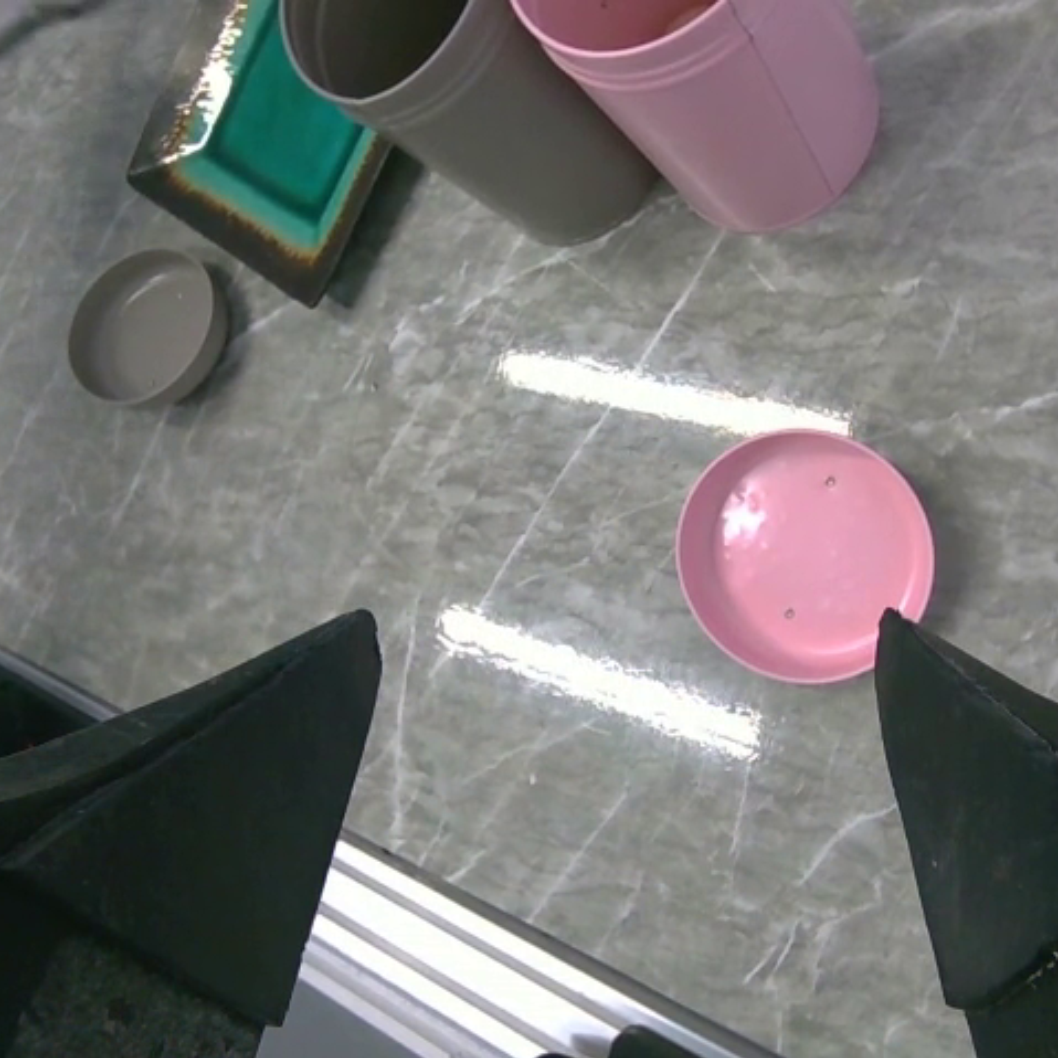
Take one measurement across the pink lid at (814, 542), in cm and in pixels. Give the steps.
True size: about 11.1 cm
Opposite edges: (717, 644), (889, 464)
Size in the image = sqrt((889 - 717)^2 + (644 - 464)^2) = 249 px
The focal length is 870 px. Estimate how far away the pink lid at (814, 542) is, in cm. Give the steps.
Depth = focal length * true size / size in the image = 870 * 11.1 / 249 = 38.8 cm
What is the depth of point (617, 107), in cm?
32.2
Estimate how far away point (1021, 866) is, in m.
0.088
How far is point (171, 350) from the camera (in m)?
0.578
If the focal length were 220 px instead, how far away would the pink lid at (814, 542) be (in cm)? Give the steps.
Depth = focal length * true size / size in the image = 220 * 11.1 / 249 = 9.8 cm
